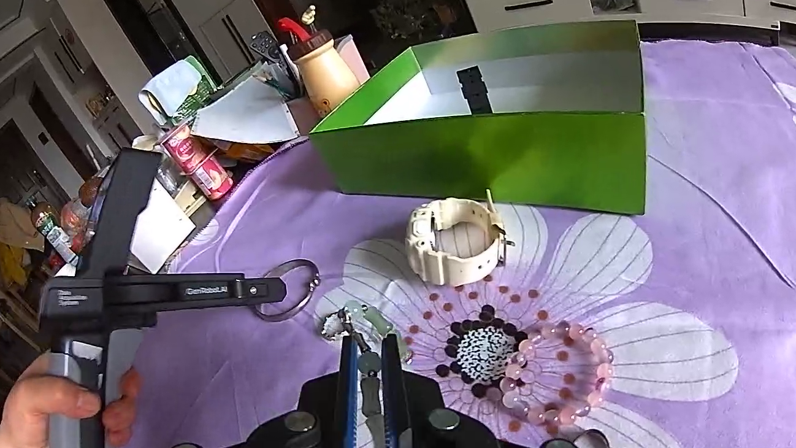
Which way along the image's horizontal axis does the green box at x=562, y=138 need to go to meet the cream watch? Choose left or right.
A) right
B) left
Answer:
B
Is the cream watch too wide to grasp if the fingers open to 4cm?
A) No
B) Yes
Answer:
B
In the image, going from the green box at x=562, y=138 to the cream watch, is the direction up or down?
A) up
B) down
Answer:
B
